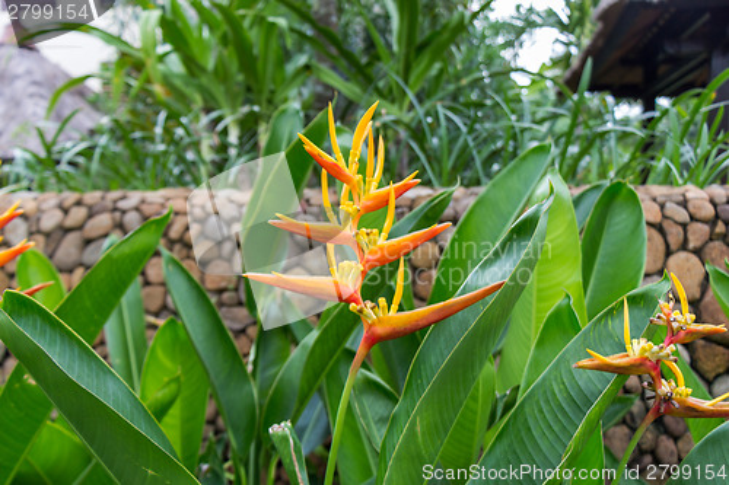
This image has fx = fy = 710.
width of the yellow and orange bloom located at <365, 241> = 7.8 inches.
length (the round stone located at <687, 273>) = 4.4 inches.
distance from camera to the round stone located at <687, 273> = 61.0 inches.
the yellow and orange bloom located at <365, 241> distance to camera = 22.8 inches.
